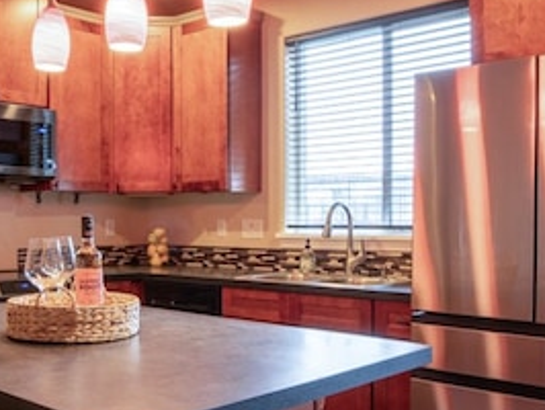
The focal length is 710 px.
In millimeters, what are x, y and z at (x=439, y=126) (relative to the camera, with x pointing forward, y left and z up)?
(2775, -633, 298)

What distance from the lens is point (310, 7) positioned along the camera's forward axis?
4.23 meters

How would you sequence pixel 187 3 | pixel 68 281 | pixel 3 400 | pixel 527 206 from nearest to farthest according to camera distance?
pixel 3 400
pixel 68 281
pixel 527 206
pixel 187 3

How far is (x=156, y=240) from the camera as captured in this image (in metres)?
4.86

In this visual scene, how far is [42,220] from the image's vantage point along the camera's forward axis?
4.46m

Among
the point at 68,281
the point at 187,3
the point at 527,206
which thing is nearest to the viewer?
the point at 68,281

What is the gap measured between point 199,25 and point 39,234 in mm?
1619

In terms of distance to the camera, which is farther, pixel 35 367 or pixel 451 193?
pixel 451 193

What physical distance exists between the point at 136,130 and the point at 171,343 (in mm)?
2884

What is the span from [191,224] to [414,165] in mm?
2270

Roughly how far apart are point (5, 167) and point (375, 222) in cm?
204

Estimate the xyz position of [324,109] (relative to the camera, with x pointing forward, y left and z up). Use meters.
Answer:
(4.20, -0.30, 0.55)

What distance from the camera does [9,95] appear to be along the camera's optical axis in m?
3.89

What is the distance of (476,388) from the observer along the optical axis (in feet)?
8.64

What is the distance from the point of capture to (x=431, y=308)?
276 centimetres

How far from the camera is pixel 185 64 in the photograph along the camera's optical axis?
4.41 metres

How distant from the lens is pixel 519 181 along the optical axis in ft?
8.43

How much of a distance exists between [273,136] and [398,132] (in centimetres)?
81

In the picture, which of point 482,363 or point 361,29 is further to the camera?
point 361,29

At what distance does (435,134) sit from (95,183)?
7.65 ft

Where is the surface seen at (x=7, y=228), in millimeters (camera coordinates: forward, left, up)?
(4285, 1622, -146)

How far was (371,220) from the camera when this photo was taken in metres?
3.96
